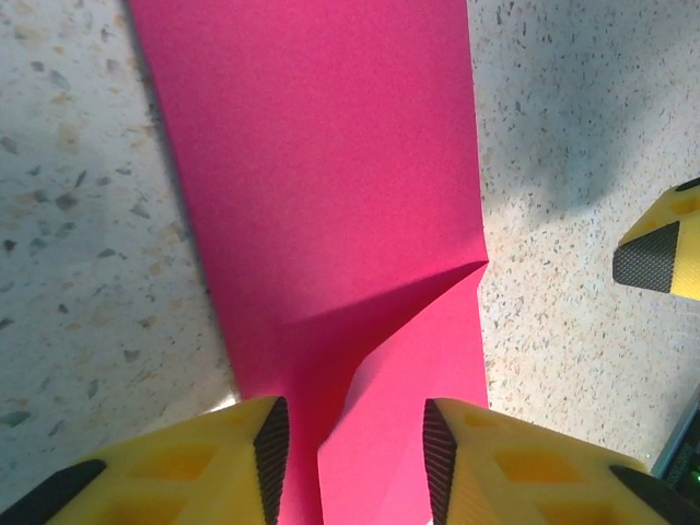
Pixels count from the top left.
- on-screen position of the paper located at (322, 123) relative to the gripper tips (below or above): Above.
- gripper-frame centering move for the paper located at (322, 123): Left by 0.009 meters, up by 0.055 meters.
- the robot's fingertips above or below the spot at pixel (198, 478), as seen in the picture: Above.
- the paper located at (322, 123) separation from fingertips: 0.072 meters.
